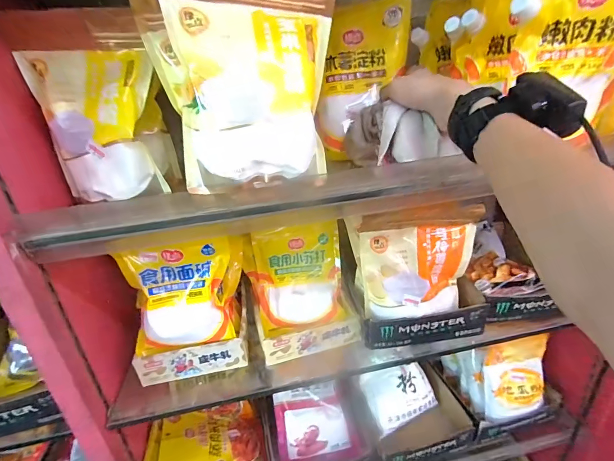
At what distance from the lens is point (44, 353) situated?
344 mm

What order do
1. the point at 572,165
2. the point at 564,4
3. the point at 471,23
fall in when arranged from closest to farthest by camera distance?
the point at 572,165 < the point at 564,4 < the point at 471,23

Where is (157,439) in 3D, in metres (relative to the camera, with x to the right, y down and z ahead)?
(-0.243, 0.341, 0.543)

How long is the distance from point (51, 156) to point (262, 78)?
271 mm

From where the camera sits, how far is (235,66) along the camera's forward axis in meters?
0.298

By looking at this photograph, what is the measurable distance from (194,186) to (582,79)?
0.428 m

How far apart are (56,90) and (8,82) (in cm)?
3.8

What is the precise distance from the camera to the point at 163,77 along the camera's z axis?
1.103 ft

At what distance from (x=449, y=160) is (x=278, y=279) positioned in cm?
30.6

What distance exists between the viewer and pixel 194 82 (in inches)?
11.60

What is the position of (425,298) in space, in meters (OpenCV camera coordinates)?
(0.163, 0.094, 0.458)

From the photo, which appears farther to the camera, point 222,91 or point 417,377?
point 417,377

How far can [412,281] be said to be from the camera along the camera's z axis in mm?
459

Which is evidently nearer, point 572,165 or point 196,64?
point 572,165

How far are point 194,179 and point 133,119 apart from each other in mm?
104

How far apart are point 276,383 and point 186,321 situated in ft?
0.976

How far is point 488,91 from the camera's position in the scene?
12.71 inches

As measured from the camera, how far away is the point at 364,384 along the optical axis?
0.653 metres

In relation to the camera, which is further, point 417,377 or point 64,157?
point 417,377

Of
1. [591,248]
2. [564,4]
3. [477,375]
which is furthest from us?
[477,375]

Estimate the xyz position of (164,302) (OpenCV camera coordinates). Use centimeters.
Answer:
(-18.4, 9.3, 43.6)

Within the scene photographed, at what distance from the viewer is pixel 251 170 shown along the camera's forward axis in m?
0.318

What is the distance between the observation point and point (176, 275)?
0.445 m
